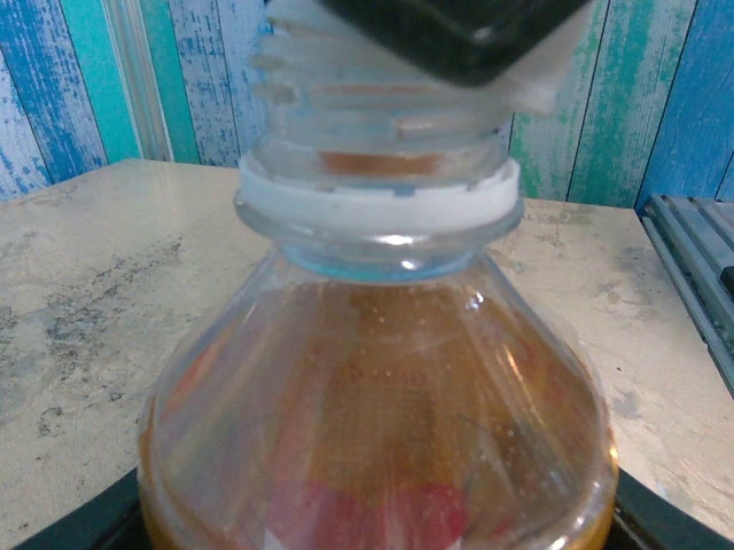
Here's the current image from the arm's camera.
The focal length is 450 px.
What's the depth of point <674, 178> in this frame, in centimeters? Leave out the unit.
53.1
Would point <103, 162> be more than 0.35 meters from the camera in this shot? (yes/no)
yes
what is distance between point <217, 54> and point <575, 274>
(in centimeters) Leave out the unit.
56.9
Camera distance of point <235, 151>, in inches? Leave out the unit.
27.8
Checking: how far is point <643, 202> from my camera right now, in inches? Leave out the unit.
21.8
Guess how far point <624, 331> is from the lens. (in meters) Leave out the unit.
0.304
